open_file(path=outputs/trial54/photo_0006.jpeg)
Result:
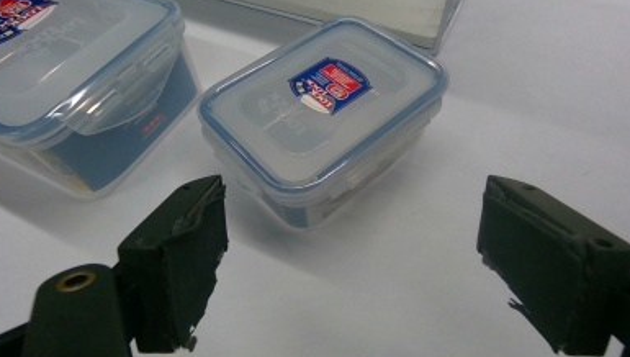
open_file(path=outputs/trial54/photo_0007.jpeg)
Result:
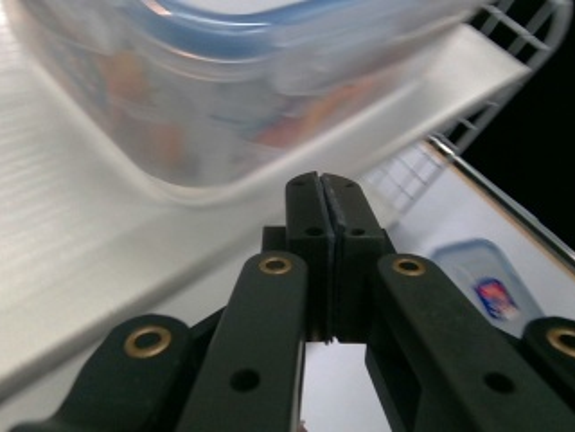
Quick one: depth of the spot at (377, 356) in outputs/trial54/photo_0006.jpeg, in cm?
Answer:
16.5
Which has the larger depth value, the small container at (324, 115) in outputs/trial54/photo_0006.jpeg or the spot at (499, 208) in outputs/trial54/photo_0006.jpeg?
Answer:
small container at (324, 115) in outputs/trial54/photo_0006.jpeg
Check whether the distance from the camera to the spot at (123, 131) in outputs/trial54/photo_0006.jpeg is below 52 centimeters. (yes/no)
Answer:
Yes
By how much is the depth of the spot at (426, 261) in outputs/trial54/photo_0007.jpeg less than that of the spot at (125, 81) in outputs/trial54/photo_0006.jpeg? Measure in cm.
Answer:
11.1
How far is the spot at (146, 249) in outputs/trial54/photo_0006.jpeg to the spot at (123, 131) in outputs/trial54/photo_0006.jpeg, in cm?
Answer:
17.2
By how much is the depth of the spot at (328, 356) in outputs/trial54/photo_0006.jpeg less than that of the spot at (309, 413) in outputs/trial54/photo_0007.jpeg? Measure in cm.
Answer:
12.8
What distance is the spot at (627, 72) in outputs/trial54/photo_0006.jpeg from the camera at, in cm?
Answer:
25.7
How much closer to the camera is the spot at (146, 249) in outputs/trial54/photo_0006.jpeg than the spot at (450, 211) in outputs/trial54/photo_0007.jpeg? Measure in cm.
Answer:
40.0
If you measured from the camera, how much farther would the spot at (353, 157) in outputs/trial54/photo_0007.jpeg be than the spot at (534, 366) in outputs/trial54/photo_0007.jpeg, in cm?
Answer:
10.7
